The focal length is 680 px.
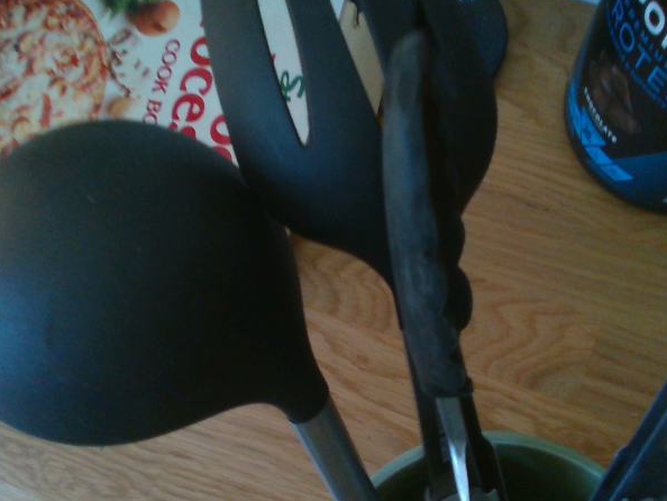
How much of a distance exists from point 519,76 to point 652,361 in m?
0.176

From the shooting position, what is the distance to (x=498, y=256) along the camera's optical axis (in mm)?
376

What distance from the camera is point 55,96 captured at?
0.390 m

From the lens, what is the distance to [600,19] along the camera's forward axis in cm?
31.6

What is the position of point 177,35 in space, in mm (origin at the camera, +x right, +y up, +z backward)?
(-89, 123, -392)

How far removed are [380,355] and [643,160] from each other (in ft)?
0.538

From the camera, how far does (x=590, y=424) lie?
0.351 metres

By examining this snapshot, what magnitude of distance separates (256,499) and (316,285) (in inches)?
4.54

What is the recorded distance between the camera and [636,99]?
30.3 cm

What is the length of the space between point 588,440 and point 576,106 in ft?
0.570

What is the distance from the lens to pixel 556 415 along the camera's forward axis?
0.353m

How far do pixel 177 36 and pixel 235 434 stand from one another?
224 millimetres

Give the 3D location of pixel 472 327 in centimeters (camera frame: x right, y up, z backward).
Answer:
(7.5, -4.2, -36.8)

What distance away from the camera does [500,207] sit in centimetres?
38.3

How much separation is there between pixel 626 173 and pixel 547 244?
0.055 meters

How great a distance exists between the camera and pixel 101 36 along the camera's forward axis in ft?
1.300

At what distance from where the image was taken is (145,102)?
1.258 feet

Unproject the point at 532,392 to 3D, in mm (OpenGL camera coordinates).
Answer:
(104, -74, -357)
